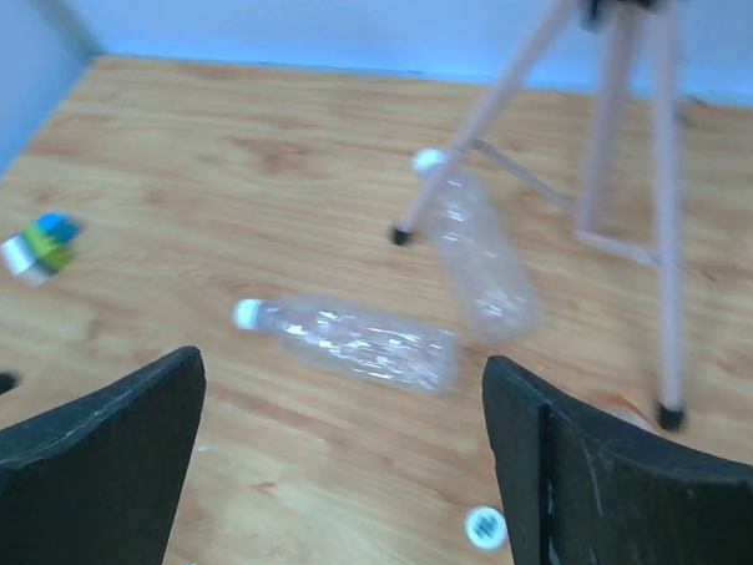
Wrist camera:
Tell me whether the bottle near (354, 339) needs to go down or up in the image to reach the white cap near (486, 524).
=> Down
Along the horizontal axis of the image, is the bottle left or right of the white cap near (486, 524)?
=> Left
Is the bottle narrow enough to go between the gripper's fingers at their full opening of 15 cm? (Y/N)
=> Y
